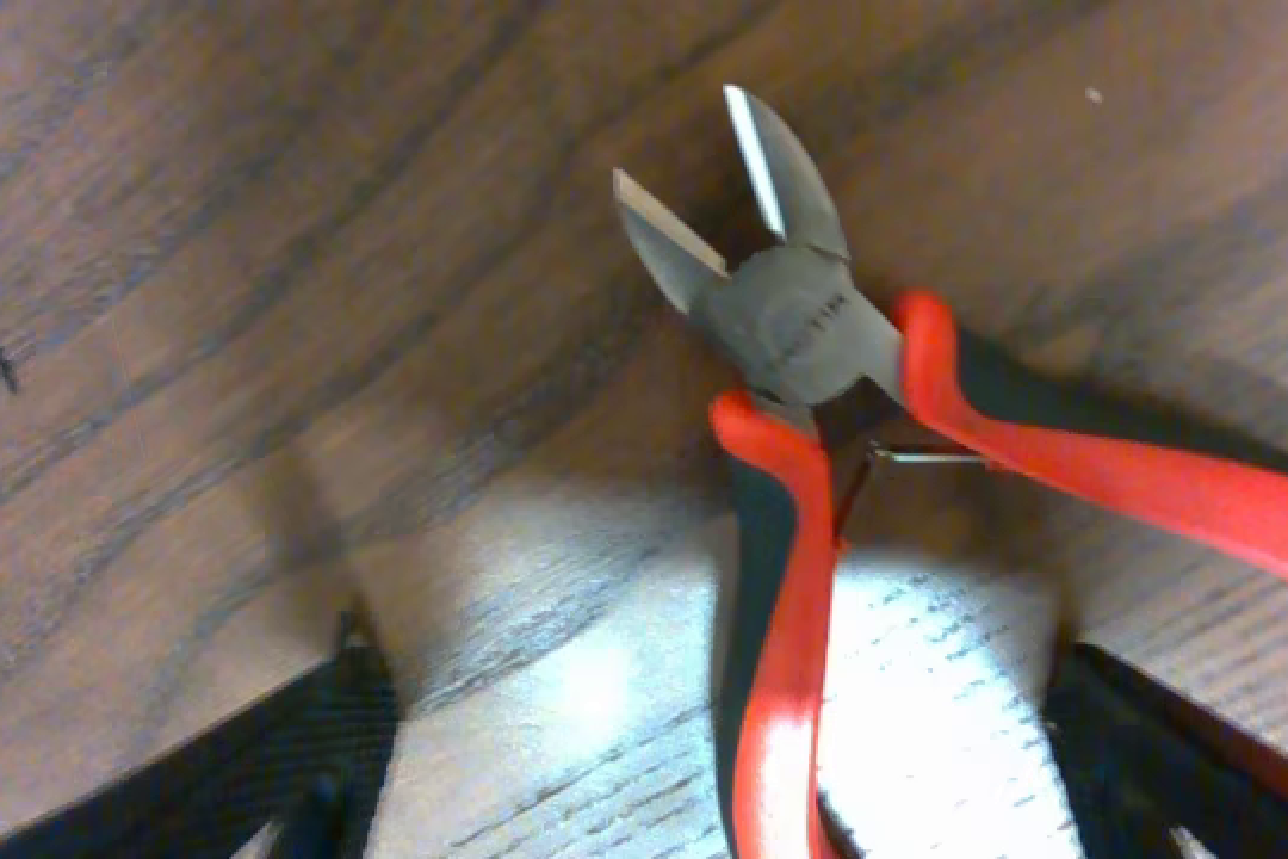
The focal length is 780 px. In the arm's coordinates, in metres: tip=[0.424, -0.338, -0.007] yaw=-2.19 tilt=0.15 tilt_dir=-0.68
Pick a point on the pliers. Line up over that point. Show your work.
Pliers: pixel (1191, 478)
Going straight down, the gripper lands at: (714, 710)
Gap right in the image ≈ 0.046 m
Gap up in the image ≈ 0.034 m
Image right, in the arm's axes = (cos(yaw), sin(yaw)) = (cos(-2.19), sin(-2.19)) = (-0.580, -0.814)
Image up, in the arm's axes = (-sin(yaw), cos(yaw)) = (0.814, -0.580)
Move = gap right × image right + gap up × image up = 0.046 × (-0.580, -0.814) + 0.034 × (0.814, -0.580) = (0.001, -0.057) m
Goal = tip + move = (0.424, -0.338) + (0.001, -0.057) = (0.425, -0.395) m
Distance to move = √(0.001² + (-0.057)²) = 0.057 m
Already lined up (within 0.02 m)? 0.057 ≥ 0.02, so no
